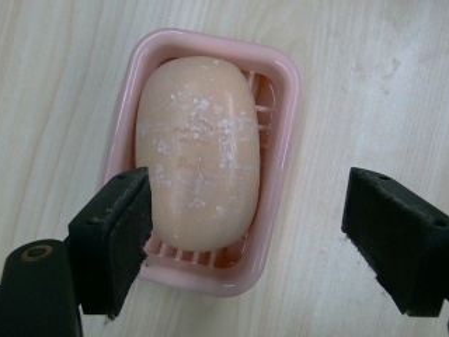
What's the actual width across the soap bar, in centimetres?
6 cm
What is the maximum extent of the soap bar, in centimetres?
9 cm
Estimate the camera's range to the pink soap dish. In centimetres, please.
15 cm
